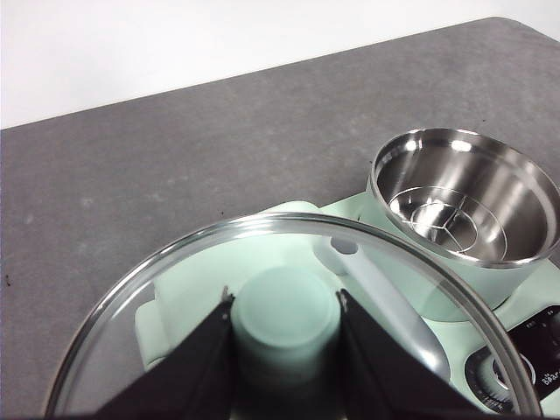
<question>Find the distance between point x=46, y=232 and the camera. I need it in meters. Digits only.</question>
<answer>0.455</answer>
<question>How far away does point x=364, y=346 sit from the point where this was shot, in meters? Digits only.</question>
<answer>0.086</answer>
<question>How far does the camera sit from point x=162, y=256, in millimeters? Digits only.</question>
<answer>170</answer>
